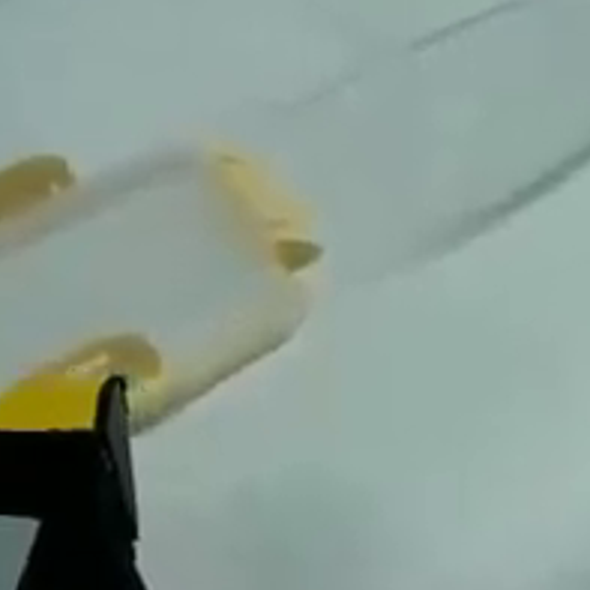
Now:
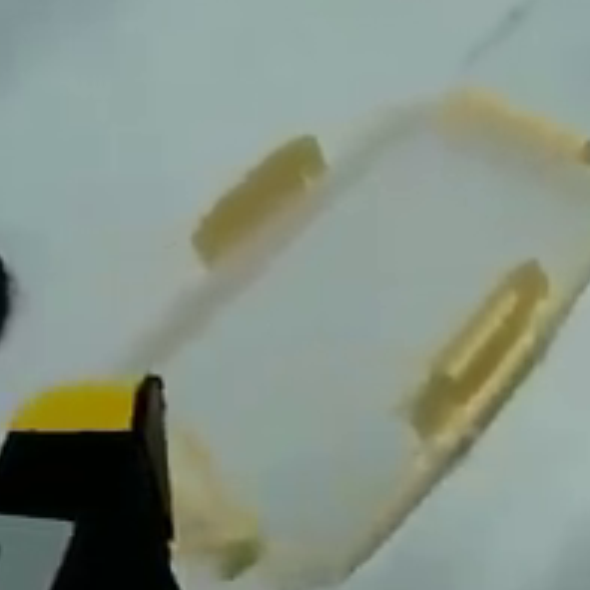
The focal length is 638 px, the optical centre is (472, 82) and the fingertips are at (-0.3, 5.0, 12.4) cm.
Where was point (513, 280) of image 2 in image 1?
[110, 344]
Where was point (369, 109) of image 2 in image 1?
[157, 137]
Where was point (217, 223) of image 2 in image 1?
out of view
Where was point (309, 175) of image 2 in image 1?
[59, 187]
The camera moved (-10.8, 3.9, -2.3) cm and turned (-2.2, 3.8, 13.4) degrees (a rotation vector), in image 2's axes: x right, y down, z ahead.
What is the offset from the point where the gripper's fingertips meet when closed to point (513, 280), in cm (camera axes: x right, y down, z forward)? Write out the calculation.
Match in image 1: (110, 344)
Lens distortion: too large to triangulate
Estimated depth ≈ 17.1 cm
Right of the camera ≈ 1.1 cm
Down from the camera ≈ 5.5 cm
Offset = (right, down, depth) - fingertips = (1.1, 5.5, 17.1) - (-0.3, 5.0, 12.4) = (1.4, 0.5, 4.7) cm
Between the fingers? no
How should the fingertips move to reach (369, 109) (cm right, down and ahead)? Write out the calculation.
Match in image 1: (157, 137)
Lens distortion: too large to triangulate
Estimated depth ≈ 28.4 cm
Right of the camera = (x - centre x) · depth / focal length = (369 - 472) · 28.4 / 638 = -4.6 cm
Down from the camera = (y - centre y) · depth / focal length = (109 - 82) · 28.4 / 638 = 1.2 cm
Offset = (right, down, depth) - fingertips = (-4.6, 1.2, 28.4) - (-0.3, 5.0, 12.4) = (-4.3, -3.8, 16.0) cm
Between the fingers? no
